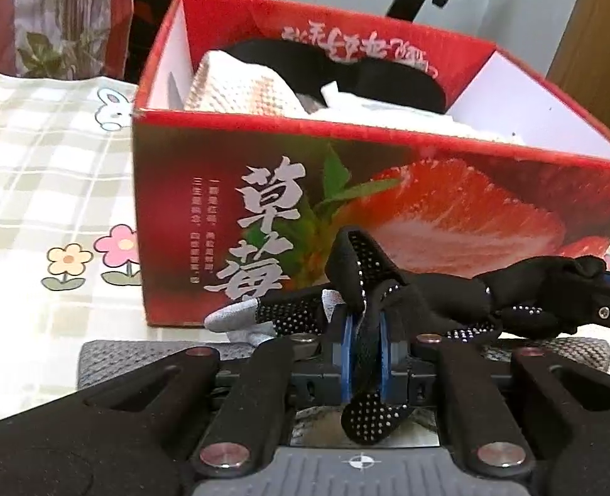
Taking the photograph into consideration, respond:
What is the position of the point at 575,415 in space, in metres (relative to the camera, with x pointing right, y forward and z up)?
(0.043, 0.064, -0.028)

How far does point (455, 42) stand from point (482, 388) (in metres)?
0.396

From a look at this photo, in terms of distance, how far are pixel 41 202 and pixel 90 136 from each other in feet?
0.317

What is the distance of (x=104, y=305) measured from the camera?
25.6 cm

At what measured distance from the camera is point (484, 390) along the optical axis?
0.255ft

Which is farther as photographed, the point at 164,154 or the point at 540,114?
the point at 540,114

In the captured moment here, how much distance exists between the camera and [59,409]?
70mm

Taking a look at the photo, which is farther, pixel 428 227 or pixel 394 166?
pixel 428 227

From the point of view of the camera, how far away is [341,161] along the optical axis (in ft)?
0.647

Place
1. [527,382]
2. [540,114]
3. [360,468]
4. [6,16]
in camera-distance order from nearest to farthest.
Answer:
1. [360,468]
2. [527,382]
3. [540,114]
4. [6,16]

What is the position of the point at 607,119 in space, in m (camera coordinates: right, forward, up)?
(0.561, 0.722, 0.234)

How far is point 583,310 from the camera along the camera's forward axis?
0.181m

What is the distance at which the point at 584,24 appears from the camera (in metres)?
0.627

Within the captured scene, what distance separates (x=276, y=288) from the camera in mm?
244

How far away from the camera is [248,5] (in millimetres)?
345

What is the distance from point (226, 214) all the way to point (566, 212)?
0.632 ft

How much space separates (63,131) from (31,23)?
381mm

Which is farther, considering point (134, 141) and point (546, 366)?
point (134, 141)

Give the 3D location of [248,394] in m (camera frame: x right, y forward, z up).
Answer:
(-0.010, 0.081, -0.026)

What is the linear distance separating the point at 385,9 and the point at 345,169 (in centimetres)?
119.3

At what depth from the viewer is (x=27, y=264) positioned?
0.860 feet

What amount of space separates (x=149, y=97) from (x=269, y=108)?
0.273 feet

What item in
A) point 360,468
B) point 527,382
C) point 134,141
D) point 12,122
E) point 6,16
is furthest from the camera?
point 6,16
